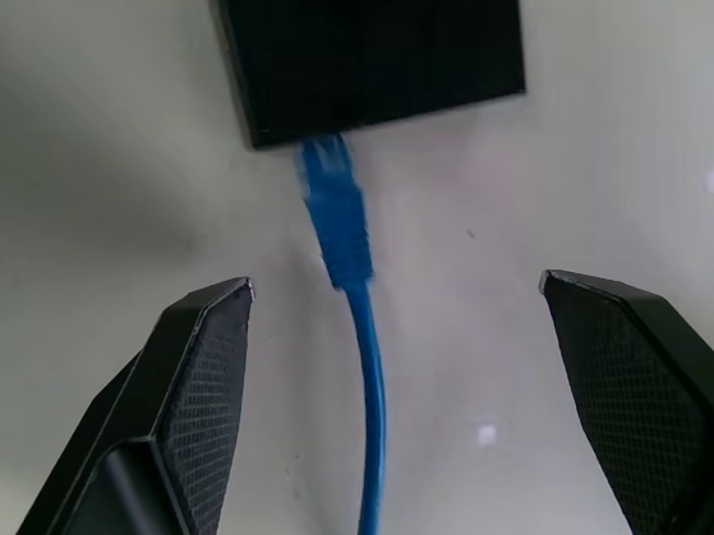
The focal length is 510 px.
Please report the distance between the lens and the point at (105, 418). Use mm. About 61 millimeters
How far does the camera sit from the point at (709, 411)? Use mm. About 60 millimeters
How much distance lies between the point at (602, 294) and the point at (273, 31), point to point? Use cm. About 7.2 centimeters
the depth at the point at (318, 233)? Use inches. About 4.0 inches
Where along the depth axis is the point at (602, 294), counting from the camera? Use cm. About 8.4 centimeters
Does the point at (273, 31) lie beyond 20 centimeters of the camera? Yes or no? No
